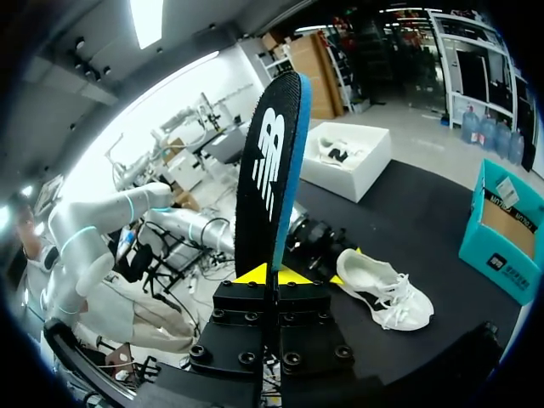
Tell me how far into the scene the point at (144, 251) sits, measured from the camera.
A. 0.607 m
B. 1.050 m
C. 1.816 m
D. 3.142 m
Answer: C
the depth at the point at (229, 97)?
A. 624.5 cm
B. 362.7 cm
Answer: B
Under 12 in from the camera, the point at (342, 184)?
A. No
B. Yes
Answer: A
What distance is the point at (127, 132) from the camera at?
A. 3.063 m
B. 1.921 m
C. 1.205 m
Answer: A
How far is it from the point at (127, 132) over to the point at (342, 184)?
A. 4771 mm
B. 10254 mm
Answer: A
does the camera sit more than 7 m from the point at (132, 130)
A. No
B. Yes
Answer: A
